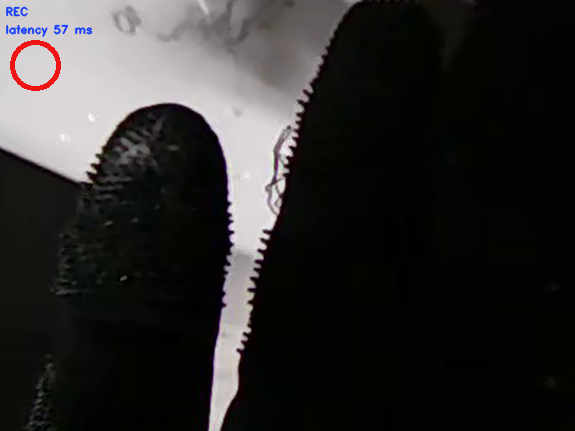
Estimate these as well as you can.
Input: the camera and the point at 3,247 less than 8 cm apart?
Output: No
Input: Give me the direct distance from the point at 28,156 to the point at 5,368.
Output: ~5 cm
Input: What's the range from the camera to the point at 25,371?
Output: ~19 cm
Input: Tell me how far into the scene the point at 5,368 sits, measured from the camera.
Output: ~18 cm
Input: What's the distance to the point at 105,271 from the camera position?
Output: ~11 cm
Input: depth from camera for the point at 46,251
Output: ~19 cm
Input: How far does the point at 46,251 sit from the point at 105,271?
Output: ~8 cm
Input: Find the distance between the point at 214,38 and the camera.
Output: ~14 cm
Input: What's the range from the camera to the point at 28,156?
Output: ~19 cm
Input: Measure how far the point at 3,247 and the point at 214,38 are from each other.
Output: ~8 cm
